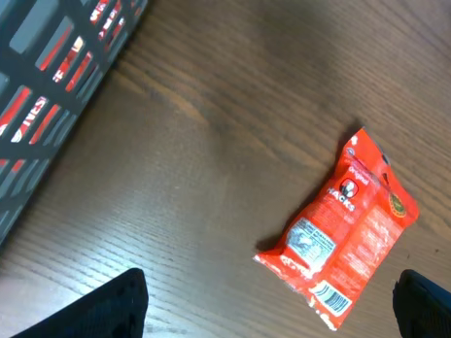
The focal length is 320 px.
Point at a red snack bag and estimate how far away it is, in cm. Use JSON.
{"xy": [328, 255], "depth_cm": 28.9}
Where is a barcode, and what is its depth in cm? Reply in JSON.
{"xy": [329, 296], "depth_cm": 29.6}
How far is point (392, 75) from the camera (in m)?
0.350
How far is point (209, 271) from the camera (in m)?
0.297
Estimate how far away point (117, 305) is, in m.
0.079
